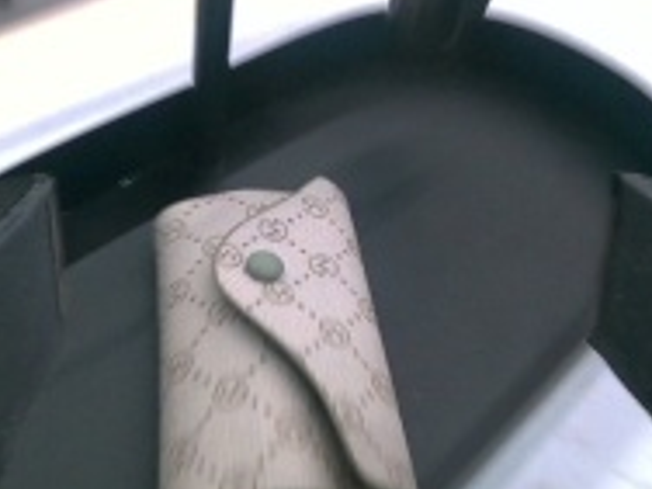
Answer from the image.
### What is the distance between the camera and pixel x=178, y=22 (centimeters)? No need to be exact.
roughly 38 centimeters

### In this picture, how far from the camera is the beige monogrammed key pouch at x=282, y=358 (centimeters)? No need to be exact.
roughly 19 centimeters

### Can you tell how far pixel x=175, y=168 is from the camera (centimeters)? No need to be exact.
roughly 27 centimeters

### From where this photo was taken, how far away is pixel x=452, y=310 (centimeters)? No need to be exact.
roughly 25 centimeters

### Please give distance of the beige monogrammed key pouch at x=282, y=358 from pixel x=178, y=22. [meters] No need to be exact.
roughly 0.25 meters

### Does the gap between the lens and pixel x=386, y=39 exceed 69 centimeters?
nope

